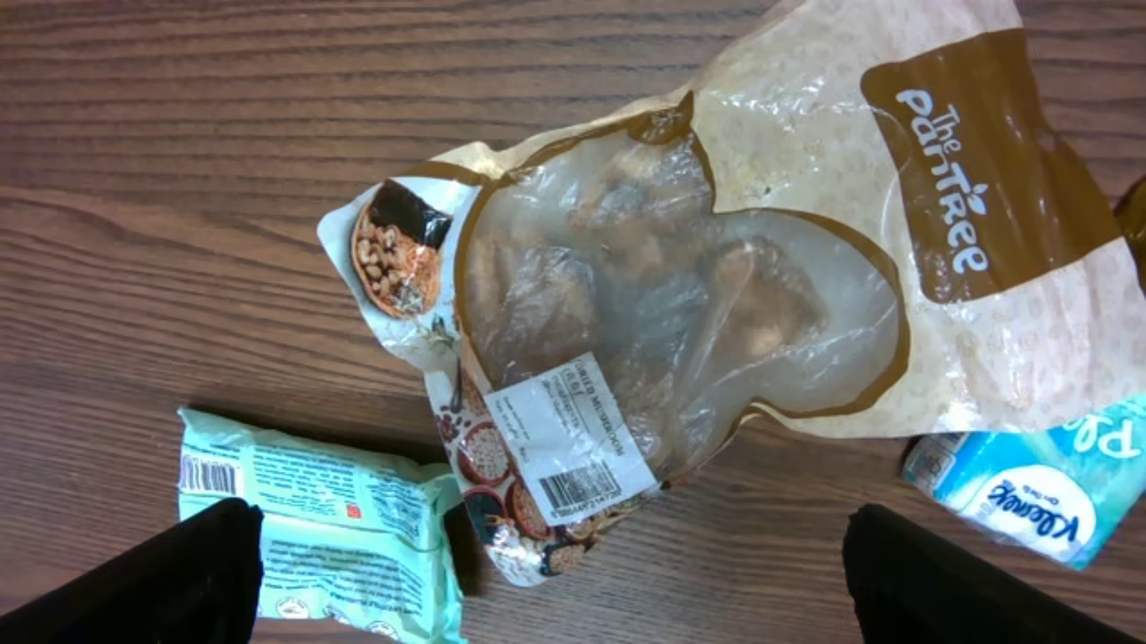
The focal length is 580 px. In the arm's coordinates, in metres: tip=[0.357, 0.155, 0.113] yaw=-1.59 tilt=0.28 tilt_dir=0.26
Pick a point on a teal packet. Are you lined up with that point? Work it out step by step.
Teal packet: pixel (351, 503)
Spot straight below the gripper: (590, 394)
Offset right in the image ≈ -0.086 m
Offset up in the image ≈ -0.048 m
Image right, in the arm's axes = (cos(yaw), sin(yaw)) = (cos(-1.59), sin(-1.59)) = (-0.019, -1.000)
Image up, in the arm's axes = (-sin(yaw), cos(yaw)) = (1.000, -0.019)
Move = offset right × image right + offset up × image up = -0.086 × (-0.019, -1.000) + (-0.048) × (1.000, -0.019) = (-0.046, 0.087) m
Goal = tip + move = (0.357, 0.155) + (-0.046, 0.087) = (0.311, 0.242) m
Length of the move = √((-0.046)² + 0.087²) = 0.098 m
Lined up (within 0.02 m)? 0.098 ≥ 0.02, so no
